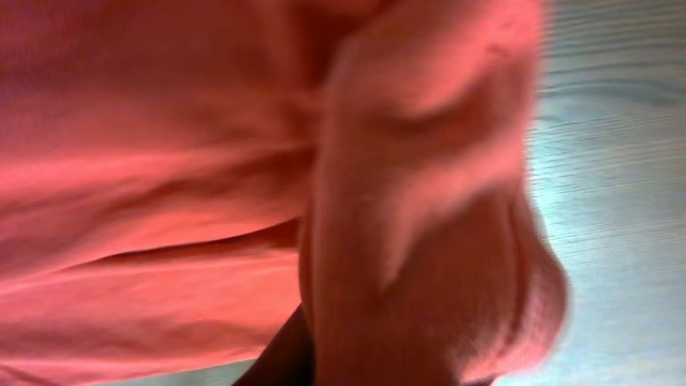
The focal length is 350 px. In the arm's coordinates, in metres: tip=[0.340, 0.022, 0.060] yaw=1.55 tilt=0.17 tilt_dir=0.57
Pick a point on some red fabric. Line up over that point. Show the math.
Red fabric: pixel (208, 116)
Spot straight below the gripper: (326, 197)
Gap right in the picture: about -0.041 m
Gap up in the picture: about 0.037 m
Picture right, in the arm's axes = (cos(yaw), sin(yaw)) = (cos(1.55), sin(1.55)) = (0.021, 1.000)
Picture up, in the arm's axes = (-sin(yaw), cos(yaw)) = (-1.000, 0.021)
Move = gap right * picture right + gap up * picture up = -0.041 * (0.021, 1.000) + 0.037 * (-1.000, 0.021) = (-0.038, -0.040) m
Target = tip + move = (0.340, 0.022) + (-0.038, -0.040) = (0.302, -0.018) m
Distance to move = sqrt((-0.038)^2 + (-0.040)^2) = 0.055 m
Already lined up (within 0.02 m)? 0.055 >= 0.02, so no
